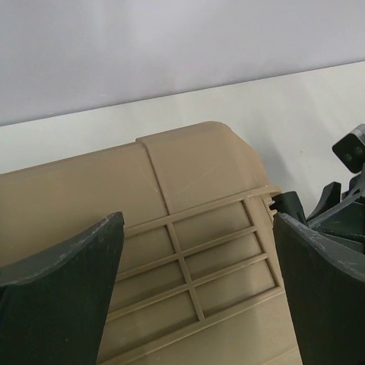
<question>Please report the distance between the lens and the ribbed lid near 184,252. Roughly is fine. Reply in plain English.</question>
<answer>The estimated depth of the ribbed lid near 184,252 from the camera is 16 centimetres.</answer>
